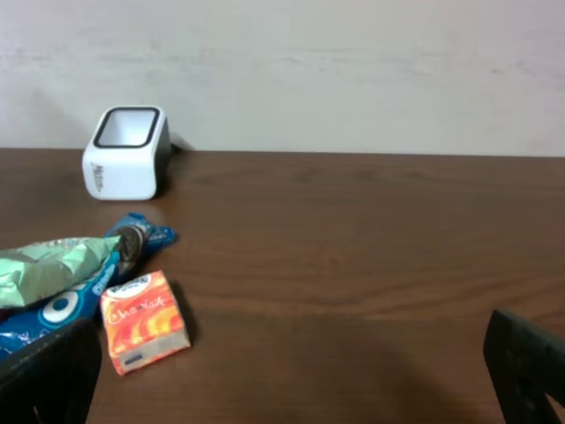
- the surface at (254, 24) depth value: 51.5 cm
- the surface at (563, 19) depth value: 49.3 cm
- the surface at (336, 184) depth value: 51.5 cm
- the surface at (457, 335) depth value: 29.9 cm
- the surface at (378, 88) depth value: 55.1 cm
